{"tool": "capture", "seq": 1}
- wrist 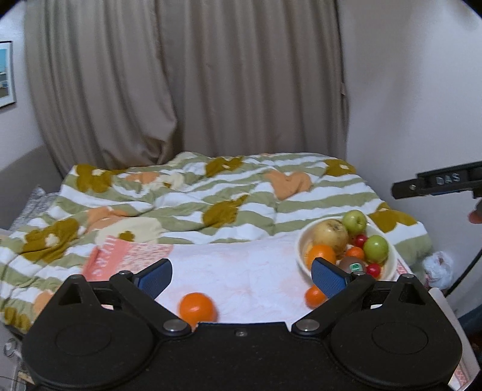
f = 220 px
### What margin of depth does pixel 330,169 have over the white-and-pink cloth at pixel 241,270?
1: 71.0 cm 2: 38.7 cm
1: 71.0 cm

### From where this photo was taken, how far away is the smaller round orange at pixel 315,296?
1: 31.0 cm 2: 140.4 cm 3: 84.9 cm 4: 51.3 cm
1: 31.0 cm

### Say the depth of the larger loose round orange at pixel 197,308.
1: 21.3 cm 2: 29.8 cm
2: 29.8 cm

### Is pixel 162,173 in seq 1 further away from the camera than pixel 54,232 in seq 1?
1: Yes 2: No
1: Yes

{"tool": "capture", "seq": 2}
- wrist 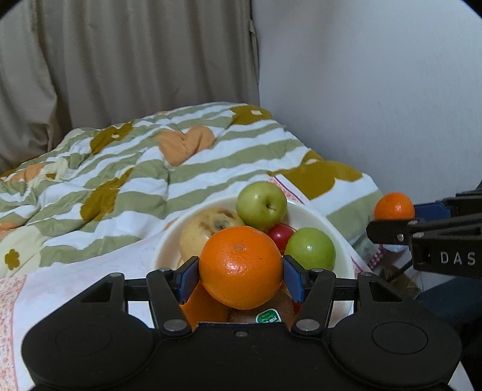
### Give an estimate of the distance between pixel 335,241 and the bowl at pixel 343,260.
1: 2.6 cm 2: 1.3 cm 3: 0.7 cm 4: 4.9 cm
1: 2.6 cm

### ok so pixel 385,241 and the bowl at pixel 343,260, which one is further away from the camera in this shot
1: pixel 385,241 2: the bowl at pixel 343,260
2: the bowl at pixel 343,260

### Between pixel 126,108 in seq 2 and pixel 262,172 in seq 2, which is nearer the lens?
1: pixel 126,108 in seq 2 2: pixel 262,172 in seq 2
2: pixel 262,172 in seq 2

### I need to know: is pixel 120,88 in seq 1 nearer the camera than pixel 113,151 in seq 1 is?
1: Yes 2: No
1: Yes

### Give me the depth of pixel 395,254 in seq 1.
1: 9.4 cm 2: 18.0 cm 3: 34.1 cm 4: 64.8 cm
3: 34.1 cm

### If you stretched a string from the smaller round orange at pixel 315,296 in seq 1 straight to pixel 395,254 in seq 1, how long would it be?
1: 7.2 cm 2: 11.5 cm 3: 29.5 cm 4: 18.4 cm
4: 18.4 cm

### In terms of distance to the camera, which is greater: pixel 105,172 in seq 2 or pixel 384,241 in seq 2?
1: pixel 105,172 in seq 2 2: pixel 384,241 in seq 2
1: pixel 105,172 in seq 2

